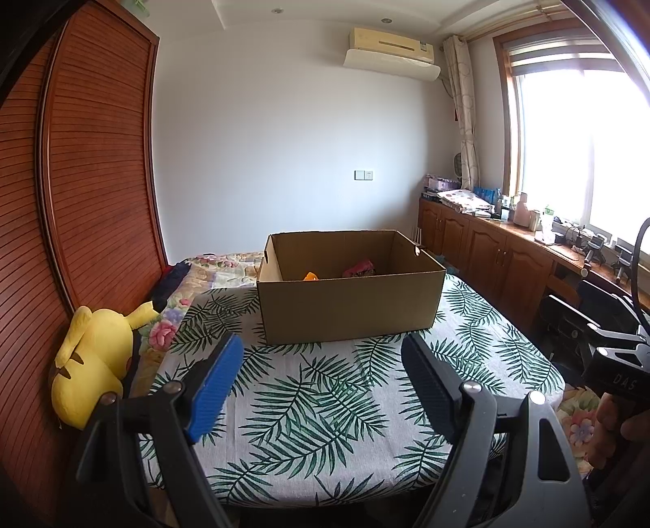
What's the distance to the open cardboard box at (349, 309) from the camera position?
Roughly 1.3 feet.
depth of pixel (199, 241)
Roughly 6.9 feet.
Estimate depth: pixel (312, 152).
Roughly 6.4 feet.
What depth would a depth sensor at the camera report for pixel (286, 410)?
Roughly 0.9 feet.
